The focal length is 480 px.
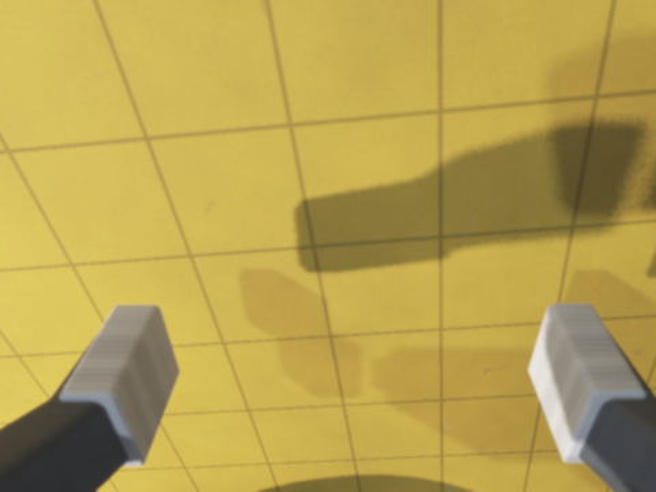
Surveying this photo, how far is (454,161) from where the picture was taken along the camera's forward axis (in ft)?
0.37

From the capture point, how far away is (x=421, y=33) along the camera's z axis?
9.7cm

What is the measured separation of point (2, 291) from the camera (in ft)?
0.48

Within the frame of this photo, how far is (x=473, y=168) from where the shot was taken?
0.11m

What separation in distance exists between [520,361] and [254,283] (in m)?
0.09

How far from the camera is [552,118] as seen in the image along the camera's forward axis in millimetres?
105

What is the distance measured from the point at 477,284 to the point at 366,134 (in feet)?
0.18

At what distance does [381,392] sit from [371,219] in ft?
0.23

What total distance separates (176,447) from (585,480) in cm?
16.4

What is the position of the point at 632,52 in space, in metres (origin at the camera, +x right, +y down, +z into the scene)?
(0.064, -0.040, 0.096)

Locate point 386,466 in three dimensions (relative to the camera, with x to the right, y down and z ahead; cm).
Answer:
(2.3, 8.8, 18.9)

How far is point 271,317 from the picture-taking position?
0.15 meters

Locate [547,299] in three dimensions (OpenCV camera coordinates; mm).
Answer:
(64, 16, 135)

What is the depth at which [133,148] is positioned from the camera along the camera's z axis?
11.7 centimetres

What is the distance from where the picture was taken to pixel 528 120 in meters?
0.11

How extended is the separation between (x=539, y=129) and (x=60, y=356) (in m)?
0.16

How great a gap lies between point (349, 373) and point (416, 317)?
0.03 meters

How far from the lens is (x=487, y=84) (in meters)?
0.10
